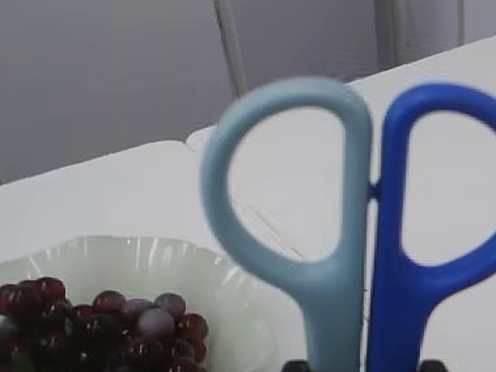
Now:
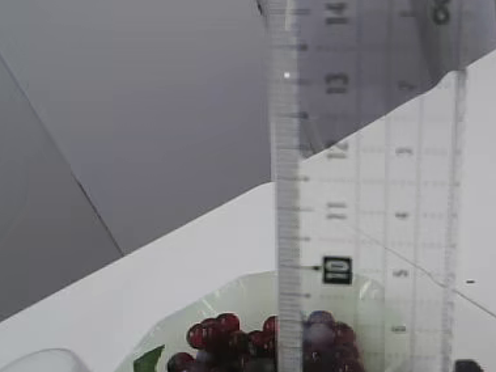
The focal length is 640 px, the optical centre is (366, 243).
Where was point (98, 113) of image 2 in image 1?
[1, 31]
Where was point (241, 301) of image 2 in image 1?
[76, 266]
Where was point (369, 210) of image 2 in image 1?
moved
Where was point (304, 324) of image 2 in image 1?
moved
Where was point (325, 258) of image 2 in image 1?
moved
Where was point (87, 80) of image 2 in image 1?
out of view
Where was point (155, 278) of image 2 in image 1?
[2, 222]
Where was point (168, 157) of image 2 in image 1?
[75, 97]
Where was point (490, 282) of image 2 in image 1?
hidden
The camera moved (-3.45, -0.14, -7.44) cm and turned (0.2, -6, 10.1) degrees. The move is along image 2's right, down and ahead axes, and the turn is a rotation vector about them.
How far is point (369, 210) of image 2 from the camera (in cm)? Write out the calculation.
Same point in image 1: it moved, so can't triangulate
Depth by eye ≈ 10.1 cm
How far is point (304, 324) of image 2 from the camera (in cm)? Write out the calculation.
Same point in image 1: it moved, so can't triangulate
Depth by eye ≈ 10.7 cm
